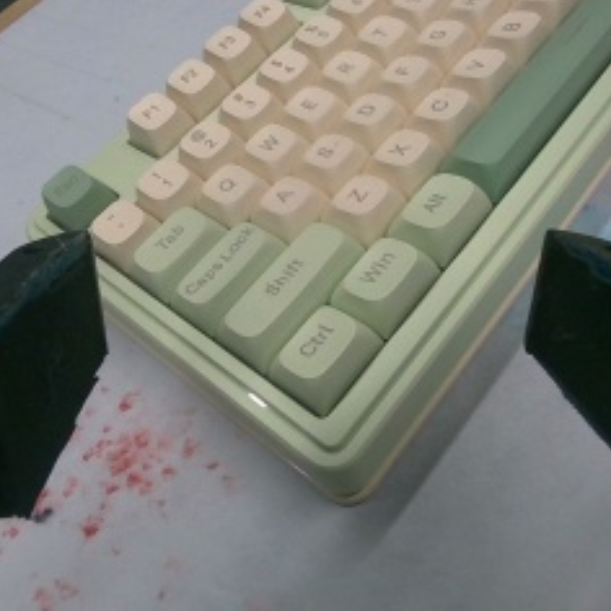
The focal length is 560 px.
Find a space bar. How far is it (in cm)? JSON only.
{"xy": [490, 156], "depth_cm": 14.2}
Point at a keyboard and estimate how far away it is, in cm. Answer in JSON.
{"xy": [327, 190], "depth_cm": 15.6}
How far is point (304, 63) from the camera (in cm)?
18.2
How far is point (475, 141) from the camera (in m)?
0.15
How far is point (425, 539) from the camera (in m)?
0.12
